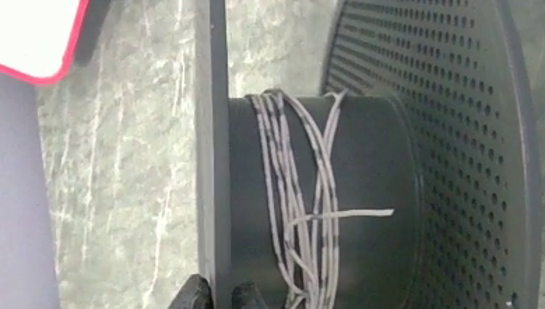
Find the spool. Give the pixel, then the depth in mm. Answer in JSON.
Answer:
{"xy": [445, 92], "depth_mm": 169}

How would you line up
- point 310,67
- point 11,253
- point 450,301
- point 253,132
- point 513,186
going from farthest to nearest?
1. point 11,253
2. point 310,67
3. point 253,132
4. point 450,301
5. point 513,186

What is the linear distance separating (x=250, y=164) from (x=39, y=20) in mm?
324

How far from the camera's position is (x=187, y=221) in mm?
406

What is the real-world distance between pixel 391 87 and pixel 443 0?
0.04m

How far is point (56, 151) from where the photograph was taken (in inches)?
21.17

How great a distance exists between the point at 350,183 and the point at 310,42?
15.7 cm

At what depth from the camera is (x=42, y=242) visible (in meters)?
0.57

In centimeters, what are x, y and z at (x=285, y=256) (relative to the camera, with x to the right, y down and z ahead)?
(0.4, 2.9, 17.0)

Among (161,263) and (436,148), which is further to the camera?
(161,263)

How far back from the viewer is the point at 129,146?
0.45m

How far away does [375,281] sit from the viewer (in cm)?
17.6

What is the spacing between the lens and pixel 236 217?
169 mm

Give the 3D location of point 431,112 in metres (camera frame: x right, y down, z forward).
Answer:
(0.045, -0.012, 0.177)

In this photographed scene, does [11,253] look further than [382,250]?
Yes

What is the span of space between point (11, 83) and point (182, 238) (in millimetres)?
272

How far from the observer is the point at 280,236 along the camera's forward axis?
0.559 feet

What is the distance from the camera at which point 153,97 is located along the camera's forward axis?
42.4 cm
